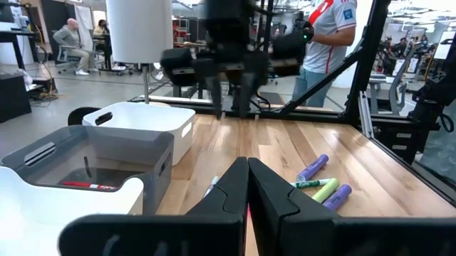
Q1. what's the in-plane offset to the fat purple plastic marker at (306, 174) from the tool tip's line
(A) right 13.4 cm / up 17.2 cm
(B) left 13.4 cm / down 17.2 cm
(C) right 13.4 cm / down 17.2 cm
(D) left 13.4 cm / up 17.2 cm
A1. C

Q2. Would moving the gripper 70 cm in its pointing direction leave it still before the fat purple plastic marker at (306, 174)?
(A) Yes
(B) No
A2. B

